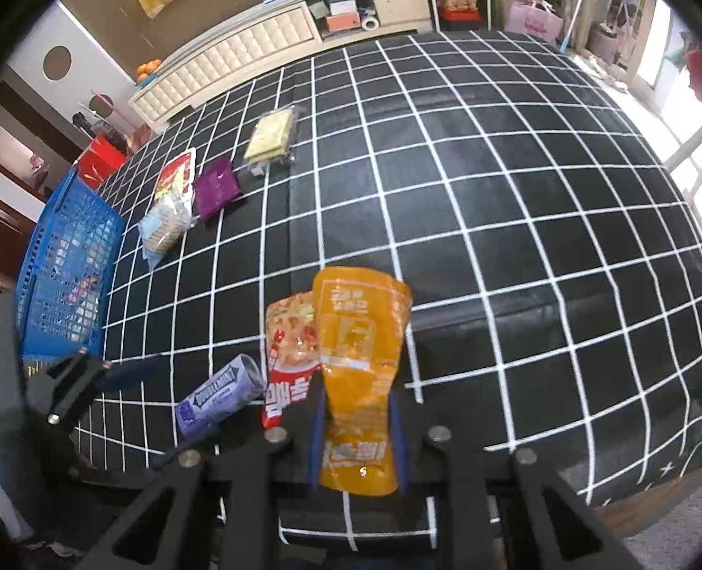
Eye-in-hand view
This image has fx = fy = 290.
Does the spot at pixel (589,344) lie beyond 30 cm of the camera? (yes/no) no
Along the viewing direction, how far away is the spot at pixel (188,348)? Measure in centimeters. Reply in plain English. The camera sees the spot at pixel (188,348) at a depth of 22 cm.
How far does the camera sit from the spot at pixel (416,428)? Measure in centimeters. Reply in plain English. The range from the camera to the spot at pixel (416,428) is 8 cm.
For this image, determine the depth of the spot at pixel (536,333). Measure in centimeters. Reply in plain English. From where the picture was taken, the spot at pixel (536,333) is about 15 cm away.
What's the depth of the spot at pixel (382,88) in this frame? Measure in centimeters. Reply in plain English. Along the camera's viewing axis, the spot at pixel (382,88) is 27 cm out.
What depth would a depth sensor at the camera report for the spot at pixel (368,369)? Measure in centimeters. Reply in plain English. The distance from the camera to the spot at pixel (368,369) comes out to 10 cm.
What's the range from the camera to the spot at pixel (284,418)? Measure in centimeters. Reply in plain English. Along the camera's viewing axis, the spot at pixel (284,418) is 8 cm out.
